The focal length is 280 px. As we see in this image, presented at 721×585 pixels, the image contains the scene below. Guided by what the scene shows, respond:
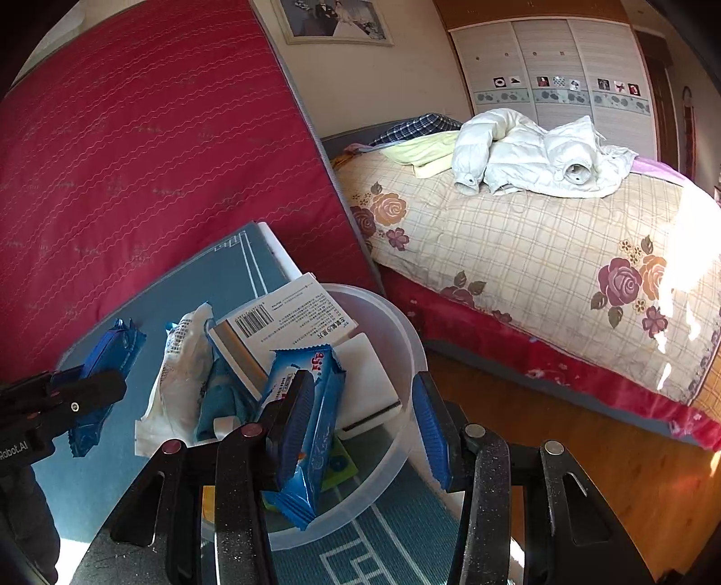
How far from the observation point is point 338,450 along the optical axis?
0.15 metres

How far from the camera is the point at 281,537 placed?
0.310ft

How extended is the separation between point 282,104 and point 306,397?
3.005 feet

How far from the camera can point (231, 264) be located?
475 mm

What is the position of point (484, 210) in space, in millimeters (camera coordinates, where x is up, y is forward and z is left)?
(289, 750, -375)

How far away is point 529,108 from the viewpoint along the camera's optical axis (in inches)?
83.12

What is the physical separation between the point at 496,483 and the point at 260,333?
175 millimetres

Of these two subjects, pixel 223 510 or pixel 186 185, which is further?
pixel 186 185

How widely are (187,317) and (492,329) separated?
80.1 centimetres

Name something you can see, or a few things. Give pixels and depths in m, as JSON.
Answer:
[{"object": "bed", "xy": [540, 234], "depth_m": 0.634}, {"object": "white box", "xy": [288, 319], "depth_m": 0.203}, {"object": "white wrapper", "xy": [180, 373], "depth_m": 0.171}, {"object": "tub", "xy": [405, 341], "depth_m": 0.181}]

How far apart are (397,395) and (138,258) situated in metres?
0.80

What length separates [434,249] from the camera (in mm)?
865

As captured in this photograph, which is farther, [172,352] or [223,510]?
[172,352]

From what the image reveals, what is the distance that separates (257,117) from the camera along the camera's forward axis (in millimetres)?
662

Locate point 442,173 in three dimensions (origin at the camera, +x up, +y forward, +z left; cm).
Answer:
(45.9, 86.0, -28.4)

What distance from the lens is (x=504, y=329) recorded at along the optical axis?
75.1 centimetres

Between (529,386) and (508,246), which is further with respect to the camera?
(529,386)

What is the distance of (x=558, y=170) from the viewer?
58.8 centimetres
